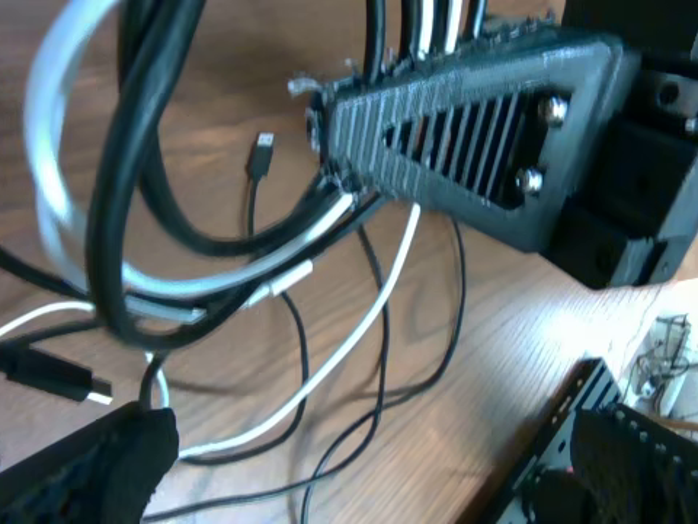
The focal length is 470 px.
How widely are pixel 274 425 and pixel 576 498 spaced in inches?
10.56

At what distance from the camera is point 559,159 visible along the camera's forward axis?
13.0 cm

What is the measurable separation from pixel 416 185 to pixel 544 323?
0.474m

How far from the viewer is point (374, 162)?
0.121 m

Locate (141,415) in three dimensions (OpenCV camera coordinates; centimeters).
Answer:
(-4.1, 3.0, 9.6)

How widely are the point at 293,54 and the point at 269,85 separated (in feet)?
0.152

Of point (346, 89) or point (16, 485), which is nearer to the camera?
point (16, 485)

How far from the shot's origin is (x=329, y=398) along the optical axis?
37.7 cm

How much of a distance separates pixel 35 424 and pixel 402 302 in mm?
284

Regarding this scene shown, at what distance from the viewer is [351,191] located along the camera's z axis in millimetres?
124

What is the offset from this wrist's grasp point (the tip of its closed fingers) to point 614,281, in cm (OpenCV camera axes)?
(7.1, -2.8, 3.5)

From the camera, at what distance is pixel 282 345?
1.205 feet

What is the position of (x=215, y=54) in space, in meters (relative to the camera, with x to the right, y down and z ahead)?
(-0.109, -0.171, 0.396)

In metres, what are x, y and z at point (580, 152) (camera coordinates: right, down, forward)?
(0.066, -0.031, 0.131)

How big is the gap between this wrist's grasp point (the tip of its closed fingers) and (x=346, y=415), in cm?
30.0

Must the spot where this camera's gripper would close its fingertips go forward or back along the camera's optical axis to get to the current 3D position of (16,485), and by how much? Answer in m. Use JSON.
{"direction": "back", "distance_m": 0.029}

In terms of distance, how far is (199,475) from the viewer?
0.316m

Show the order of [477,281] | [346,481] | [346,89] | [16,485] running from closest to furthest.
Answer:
[16,485], [346,89], [346,481], [477,281]

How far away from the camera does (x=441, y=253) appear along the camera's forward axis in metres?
0.480

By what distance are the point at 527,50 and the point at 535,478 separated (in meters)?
0.428

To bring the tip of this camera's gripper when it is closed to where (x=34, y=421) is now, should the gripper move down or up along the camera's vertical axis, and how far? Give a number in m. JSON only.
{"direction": "down", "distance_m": 0.057}

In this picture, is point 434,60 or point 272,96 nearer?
point 434,60

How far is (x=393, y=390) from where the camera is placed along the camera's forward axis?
16.14 inches

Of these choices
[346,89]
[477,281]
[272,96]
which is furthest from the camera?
[477,281]

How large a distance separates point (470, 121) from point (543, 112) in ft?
0.065

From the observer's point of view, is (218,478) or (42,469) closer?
(42,469)

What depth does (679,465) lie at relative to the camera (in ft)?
0.229
